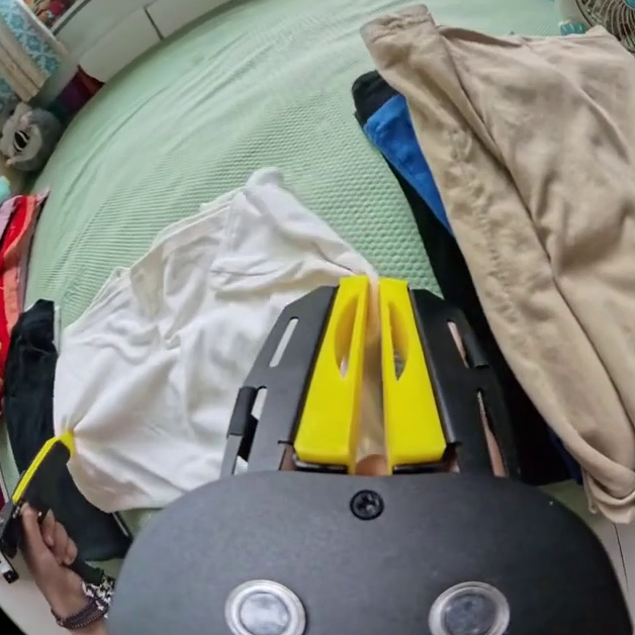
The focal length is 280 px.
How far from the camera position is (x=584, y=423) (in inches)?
3.81

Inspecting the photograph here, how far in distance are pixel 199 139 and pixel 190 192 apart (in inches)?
4.92

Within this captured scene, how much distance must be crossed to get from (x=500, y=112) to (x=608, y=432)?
0.646 feet

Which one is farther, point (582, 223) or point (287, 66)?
point (287, 66)

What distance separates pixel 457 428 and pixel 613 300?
13.9 cm

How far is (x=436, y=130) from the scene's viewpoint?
0.457 feet

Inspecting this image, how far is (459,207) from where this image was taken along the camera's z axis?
0.456 ft

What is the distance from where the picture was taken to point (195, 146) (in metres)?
0.41

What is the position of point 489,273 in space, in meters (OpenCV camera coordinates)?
(0.092, -0.023, 0.131)

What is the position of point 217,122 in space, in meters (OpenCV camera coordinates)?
(-0.188, -0.324, 0.409)

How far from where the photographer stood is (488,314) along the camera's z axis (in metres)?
0.13

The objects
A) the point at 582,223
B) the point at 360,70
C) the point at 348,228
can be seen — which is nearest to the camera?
the point at 582,223

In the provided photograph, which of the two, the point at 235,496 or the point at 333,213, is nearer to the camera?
the point at 235,496

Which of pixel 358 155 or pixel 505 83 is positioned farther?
pixel 358 155

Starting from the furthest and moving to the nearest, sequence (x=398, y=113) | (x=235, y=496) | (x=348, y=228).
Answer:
(x=348, y=228), (x=398, y=113), (x=235, y=496)

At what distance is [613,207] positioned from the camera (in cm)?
10.0

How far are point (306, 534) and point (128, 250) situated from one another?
0.49 m

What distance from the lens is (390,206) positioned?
0.877 feet

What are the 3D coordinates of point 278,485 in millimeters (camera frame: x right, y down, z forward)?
(-9, 34, 53)

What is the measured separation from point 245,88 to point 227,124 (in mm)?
109

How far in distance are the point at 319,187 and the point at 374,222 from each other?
0.277 feet

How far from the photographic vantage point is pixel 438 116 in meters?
0.13

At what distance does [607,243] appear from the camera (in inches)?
4.08
